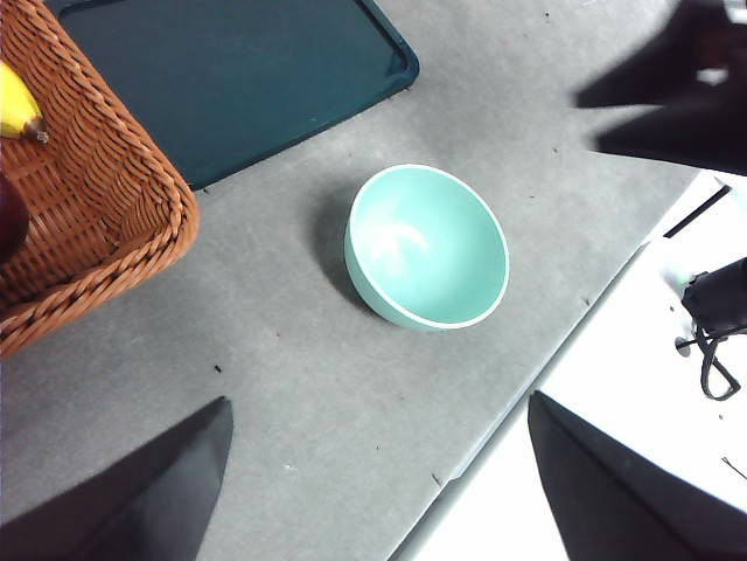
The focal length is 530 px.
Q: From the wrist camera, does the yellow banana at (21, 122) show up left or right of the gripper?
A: left
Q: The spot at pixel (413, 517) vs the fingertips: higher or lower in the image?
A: lower
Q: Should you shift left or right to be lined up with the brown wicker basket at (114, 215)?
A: left
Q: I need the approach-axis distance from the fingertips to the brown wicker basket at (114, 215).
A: 19.9 centimeters
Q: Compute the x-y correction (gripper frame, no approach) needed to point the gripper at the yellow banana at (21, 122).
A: left by 19.3 centimeters; up by 5.1 centimeters
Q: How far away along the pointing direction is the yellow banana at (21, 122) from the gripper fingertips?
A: 18.9 centimeters
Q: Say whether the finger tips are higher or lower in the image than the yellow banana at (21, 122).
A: lower
